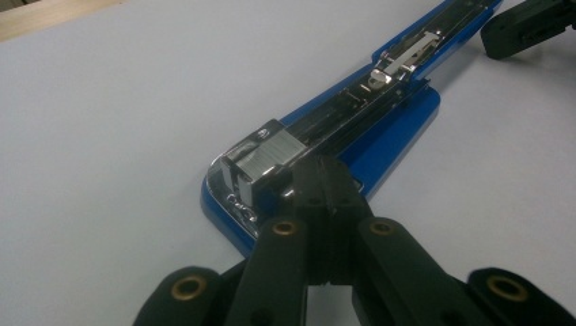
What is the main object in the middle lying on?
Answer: On a plain white surface.
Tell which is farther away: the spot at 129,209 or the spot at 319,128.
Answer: the spot at 129,209
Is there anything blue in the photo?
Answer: Yes, part of the object in the middle is blue.
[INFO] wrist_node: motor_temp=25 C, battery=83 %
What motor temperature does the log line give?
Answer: The log line gives a motor temperature of 25 C.
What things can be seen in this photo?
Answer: There is an opened stapler with staples in it, a black gripper, and another black object at the upper right.
